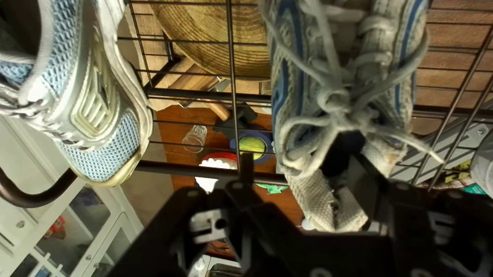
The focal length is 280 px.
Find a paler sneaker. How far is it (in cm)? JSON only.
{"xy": [334, 99], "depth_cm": 13.1}
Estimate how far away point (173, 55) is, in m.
0.56
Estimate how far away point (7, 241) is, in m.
1.40
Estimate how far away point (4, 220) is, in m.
1.38
